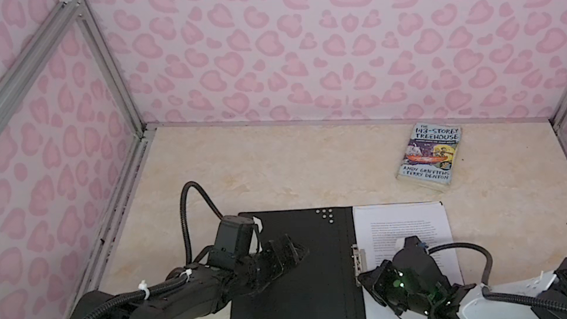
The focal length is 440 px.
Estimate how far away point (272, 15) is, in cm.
101.8
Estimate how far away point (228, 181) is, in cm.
111.3
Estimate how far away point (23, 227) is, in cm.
83.0
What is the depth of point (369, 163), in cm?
115.2
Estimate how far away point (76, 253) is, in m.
0.992
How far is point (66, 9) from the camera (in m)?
0.908
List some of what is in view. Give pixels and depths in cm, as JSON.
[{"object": "blue and black file folder", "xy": [307, 301], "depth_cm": 90.6}, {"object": "colourful treehouse book", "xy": [430, 159], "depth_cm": 112.1}]
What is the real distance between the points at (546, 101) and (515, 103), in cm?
8.3
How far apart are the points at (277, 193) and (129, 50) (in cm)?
50.9
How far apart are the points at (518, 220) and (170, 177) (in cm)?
86.1
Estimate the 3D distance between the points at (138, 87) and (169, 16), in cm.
24.2
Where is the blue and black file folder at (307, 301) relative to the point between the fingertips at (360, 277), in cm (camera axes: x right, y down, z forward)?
-11.1, 4.7, -1.1
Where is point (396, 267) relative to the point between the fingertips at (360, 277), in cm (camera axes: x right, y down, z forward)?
4.4, -6.7, -19.0
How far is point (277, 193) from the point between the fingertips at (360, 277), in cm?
30.7
